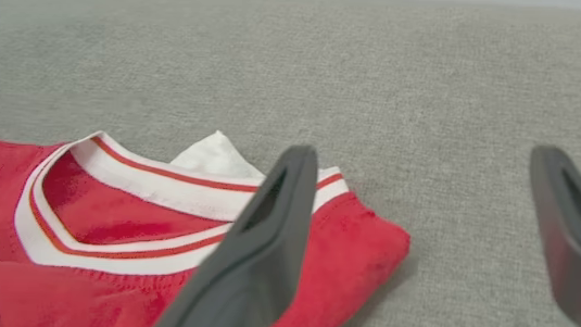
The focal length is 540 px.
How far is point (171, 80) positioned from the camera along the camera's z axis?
0.365 metres

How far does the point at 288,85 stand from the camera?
341 millimetres

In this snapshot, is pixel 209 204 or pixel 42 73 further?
pixel 42 73

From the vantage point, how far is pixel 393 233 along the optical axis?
215mm

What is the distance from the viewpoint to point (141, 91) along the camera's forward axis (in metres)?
0.363

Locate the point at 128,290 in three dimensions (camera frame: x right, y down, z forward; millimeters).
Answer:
(-58, 46, 216)

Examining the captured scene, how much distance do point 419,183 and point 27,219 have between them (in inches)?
7.15

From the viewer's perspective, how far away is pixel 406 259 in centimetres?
22.8

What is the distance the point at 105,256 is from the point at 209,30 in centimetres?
23.1

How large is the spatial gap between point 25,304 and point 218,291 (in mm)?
152

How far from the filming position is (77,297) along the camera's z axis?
20.8cm

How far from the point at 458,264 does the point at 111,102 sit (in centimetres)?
24.1

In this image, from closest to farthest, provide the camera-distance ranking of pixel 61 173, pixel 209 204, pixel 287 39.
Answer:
pixel 209 204, pixel 61 173, pixel 287 39

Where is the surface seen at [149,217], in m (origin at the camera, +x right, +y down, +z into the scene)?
(-0.061, 0.024, 0.261)

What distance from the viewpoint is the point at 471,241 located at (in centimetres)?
22.6

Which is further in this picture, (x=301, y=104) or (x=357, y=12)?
(x=357, y=12)

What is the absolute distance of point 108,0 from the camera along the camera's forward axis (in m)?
0.510

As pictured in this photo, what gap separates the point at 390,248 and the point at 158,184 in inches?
4.82

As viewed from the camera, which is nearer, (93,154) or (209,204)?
(209,204)

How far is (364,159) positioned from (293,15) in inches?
7.47

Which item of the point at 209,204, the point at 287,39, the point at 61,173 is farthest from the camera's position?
the point at 287,39

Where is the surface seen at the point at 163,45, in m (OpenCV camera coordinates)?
(-0.089, -0.086, 0.407)

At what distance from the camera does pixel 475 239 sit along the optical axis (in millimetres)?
226
